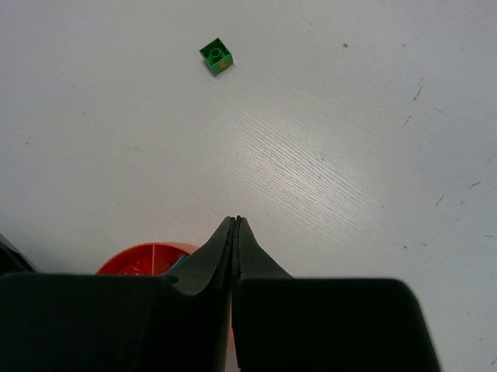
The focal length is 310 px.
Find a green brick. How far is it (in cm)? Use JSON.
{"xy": [218, 58], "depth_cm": 40.0}
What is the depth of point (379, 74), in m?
0.386
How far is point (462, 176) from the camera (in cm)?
35.4
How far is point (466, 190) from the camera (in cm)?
35.1
